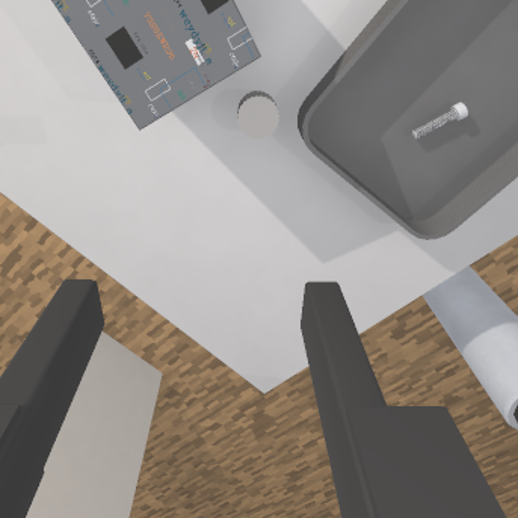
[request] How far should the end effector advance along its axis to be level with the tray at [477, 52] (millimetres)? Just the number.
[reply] 214
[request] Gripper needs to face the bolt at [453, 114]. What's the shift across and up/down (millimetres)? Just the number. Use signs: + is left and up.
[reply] [-182, 20]
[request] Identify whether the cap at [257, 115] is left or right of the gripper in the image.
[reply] right
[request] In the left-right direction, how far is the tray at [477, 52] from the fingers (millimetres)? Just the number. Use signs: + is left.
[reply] -194
